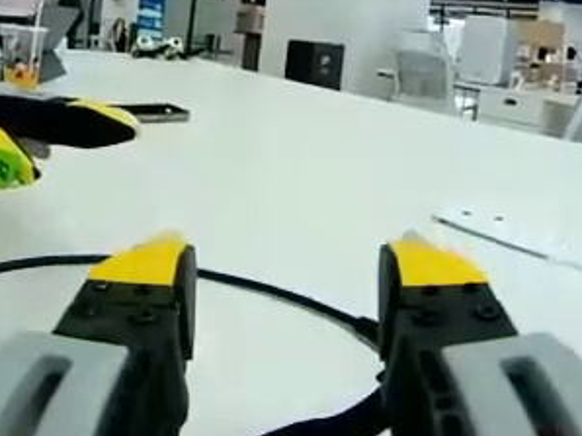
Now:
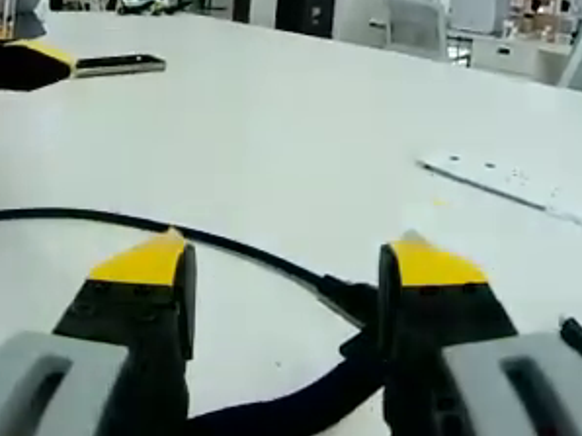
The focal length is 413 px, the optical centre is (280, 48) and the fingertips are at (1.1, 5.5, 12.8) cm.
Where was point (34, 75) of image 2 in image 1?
[96, 135]
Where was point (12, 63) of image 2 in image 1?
[74, 122]
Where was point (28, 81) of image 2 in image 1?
[90, 140]
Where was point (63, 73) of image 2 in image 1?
[127, 135]
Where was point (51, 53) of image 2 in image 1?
[115, 116]
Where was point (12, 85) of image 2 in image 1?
[72, 142]
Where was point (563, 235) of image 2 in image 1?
[565, 281]
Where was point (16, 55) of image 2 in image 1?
[80, 116]
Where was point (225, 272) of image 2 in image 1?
[248, 309]
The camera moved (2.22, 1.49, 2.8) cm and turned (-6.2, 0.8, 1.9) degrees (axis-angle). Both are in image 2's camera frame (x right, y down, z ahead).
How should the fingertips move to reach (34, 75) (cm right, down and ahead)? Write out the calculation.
Same point in image 1: (96, 135)
Lens distortion: too large to triangulate
Estimated depth ~ 19.5 cm
Right of the camera ~ -13.4 cm
Down from the camera ~ 1.4 cm
Offset = (right, down, depth) - fingertips = (-13.4, 1.4, 19.5) - (1.1, 5.5, 12.8) = (-14.5, -4.1, 6.7) cm
Would closing now pinch that exact spot? no
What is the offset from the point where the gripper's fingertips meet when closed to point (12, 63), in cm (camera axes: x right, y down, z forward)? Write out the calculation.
Same point in image 1: (74, 122)
Lens distortion: too large to triangulate
Estimated depth ~ 19.5 cm
Right of the camera ~ -14.9 cm
Down from the camera ~ 0.8 cm
Offset = (right, down, depth) - fingertips = (-14.9, 0.8, 19.5) - (1.1, 5.5, 12.8) = (-16.0, -4.7, 6.7) cm
Would closing now pinch that exact spot? no
